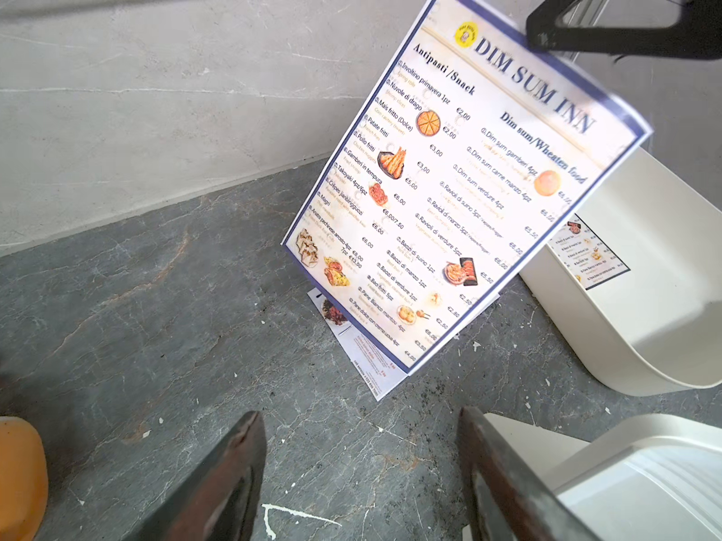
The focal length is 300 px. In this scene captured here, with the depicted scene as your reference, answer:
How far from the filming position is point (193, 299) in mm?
356

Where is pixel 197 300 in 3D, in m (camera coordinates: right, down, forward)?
(-0.191, 0.032, 0.356)

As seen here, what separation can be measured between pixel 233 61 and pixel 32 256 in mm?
333

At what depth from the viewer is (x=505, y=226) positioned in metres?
0.214

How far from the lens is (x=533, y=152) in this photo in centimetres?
19.6

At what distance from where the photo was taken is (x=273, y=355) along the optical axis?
33.0 cm

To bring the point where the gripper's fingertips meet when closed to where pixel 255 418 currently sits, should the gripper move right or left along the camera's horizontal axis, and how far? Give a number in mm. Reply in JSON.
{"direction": "left", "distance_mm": 31}

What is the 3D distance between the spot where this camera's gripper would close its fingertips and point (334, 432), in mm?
225

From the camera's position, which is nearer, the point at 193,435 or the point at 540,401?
the point at 193,435

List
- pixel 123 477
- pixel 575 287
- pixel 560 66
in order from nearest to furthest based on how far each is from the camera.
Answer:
pixel 560 66
pixel 123 477
pixel 575 287

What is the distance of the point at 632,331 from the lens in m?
0.372

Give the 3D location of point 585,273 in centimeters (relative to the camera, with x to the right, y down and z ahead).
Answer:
(30.2, 0.4, 40.9)

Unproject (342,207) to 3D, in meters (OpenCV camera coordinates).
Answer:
(-0.017, -0.053, 0.269)

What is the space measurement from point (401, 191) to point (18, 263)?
1.533 ft

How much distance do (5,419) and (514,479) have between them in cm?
36.1

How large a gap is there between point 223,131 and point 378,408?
0.389 meters

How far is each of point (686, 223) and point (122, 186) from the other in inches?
30.06

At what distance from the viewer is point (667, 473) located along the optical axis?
0.131 m

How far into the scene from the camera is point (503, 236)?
21.6 centimetres

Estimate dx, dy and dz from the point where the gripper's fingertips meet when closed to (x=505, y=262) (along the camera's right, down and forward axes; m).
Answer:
(0.104, -0.052, 0.122)

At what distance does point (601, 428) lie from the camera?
1.037 feet

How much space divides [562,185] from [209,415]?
34.6cm

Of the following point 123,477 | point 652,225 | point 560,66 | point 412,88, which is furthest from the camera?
point 652,225

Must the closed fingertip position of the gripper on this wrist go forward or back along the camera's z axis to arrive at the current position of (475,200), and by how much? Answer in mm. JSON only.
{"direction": "forward", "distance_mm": 122}

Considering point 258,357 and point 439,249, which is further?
point 258,357

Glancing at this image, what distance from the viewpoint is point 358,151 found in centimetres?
25.1

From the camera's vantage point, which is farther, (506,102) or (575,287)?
(575,287)
